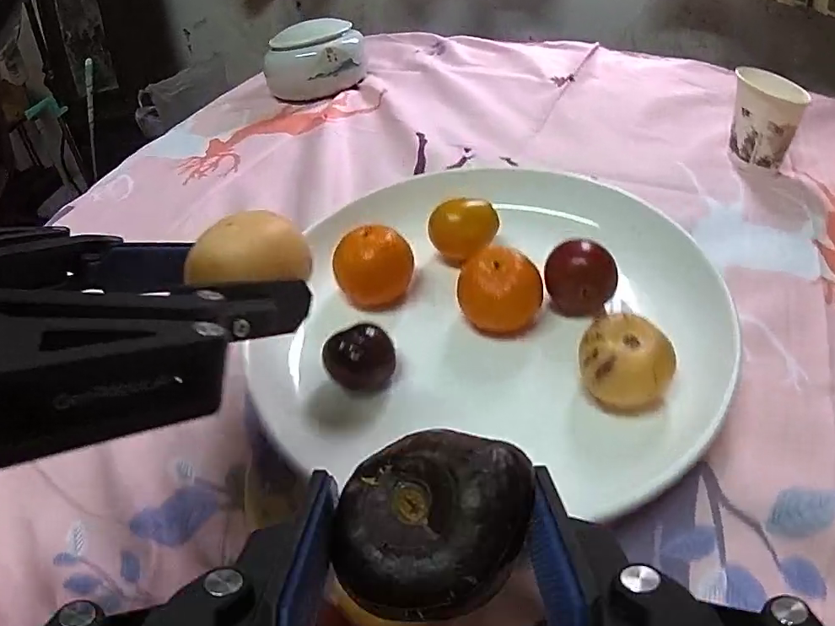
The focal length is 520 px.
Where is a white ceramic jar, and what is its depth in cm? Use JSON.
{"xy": [311, 61], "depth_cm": 54.1}
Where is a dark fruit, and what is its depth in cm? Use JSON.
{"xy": [433, 514], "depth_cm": 11.4}
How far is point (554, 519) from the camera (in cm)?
9.7
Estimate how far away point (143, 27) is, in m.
1.255
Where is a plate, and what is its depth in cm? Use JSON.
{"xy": [517, 388], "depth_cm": 25.3}
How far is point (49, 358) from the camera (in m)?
0.071
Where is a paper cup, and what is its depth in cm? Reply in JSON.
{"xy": [770, 106], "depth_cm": 32.4}
